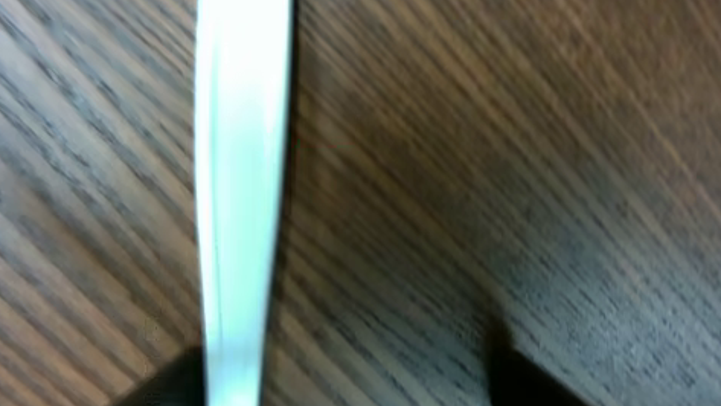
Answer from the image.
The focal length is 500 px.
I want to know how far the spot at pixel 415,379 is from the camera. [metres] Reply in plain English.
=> Seen from the camera, the spot at pixel 415,379 lies at a depth of 0.098 m.
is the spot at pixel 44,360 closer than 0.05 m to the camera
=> Nope.
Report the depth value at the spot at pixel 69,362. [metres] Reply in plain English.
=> The distance from the camera to the spot at pixel 69,362 is 0.096 m.
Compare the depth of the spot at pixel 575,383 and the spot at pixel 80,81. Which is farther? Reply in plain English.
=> Comparing the spot at pixel 80,81 and the spot at pixel 575,383, the more distant object is the spot at pixel 575,383.
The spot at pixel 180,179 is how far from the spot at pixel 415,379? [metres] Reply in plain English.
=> The spot at pixel 415,379 and the spot at pixel 180,179 are 0.058 m apart.
